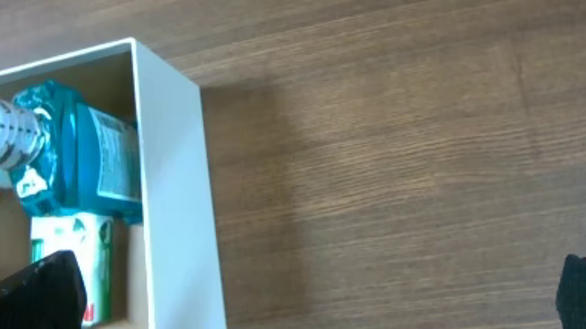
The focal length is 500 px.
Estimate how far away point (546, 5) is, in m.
0.381
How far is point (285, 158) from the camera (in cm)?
37.8
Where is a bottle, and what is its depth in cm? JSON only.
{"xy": [60, 144], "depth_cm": 26.3}
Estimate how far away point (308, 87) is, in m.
0.392
